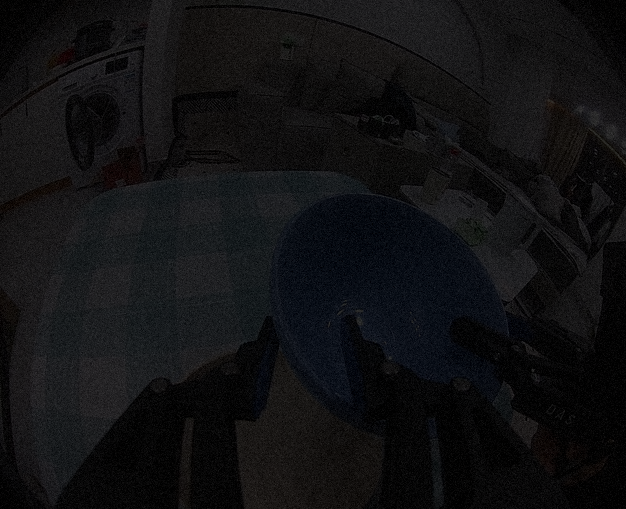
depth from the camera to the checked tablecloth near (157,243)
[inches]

approximately 12.9 in

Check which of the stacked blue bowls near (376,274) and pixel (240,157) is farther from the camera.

pixel (240,157)

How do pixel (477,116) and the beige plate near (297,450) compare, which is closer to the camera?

the beige plate near (297,450)

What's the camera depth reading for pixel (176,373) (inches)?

approximately 8.3 in

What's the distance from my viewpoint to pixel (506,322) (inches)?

approximately 5.0 in

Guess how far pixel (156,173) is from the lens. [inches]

approximately 47.4 in

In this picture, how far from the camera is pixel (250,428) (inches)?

approximately 7.4 in

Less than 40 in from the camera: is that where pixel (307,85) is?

nope

